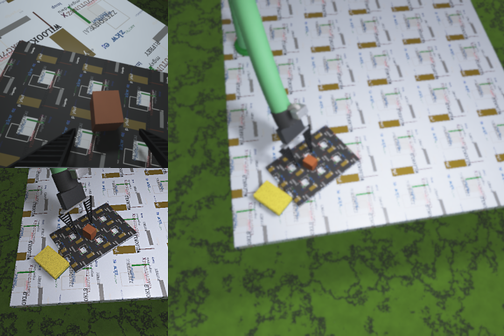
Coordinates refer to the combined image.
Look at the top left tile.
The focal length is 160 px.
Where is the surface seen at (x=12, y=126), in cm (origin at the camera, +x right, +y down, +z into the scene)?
(-7.9, 4.7, 18.6)

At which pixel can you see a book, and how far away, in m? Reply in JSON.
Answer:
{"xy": [61, 103], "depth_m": 0.201}

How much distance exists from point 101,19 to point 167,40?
0.400 ft

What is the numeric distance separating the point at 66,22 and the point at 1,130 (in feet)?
0.637

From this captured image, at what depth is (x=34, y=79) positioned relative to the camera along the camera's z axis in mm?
214

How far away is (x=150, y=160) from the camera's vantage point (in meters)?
0.174

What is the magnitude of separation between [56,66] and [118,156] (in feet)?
0.446

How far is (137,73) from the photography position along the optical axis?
0.738ft

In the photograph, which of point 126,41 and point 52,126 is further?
point 126,41

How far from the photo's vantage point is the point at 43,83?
21.2 centimetres

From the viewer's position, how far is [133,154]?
0.177 metres

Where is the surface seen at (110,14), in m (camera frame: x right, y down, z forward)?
(0.049, -0.127, 0.296)

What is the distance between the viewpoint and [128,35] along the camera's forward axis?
27.4 centimetres

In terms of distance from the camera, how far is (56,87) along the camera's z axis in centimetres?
21.0

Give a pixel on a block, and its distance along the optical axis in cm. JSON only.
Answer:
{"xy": [105, 111], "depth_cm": 15.9}

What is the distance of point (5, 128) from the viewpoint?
0.185 meters

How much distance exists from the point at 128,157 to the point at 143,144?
23 mm

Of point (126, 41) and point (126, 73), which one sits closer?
point (126, 73)
